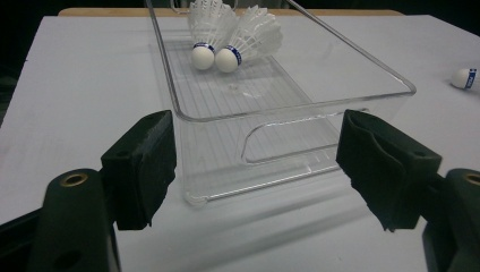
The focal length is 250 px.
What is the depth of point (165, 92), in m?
0.250
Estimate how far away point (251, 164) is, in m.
0.151
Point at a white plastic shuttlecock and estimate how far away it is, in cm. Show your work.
Pixel: (255, 40)
Endpoints: (237, 67), (271, 15)
Span in the image = sqrt((271 - 237)^2 + (67 - 15)^2) = 62 px
Actual span: about 7.0 cm
Distance from the camera = focal length * actual span / span in the image = 250 * 7.0 / 62 = 28.2 cm
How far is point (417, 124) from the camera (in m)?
0.267
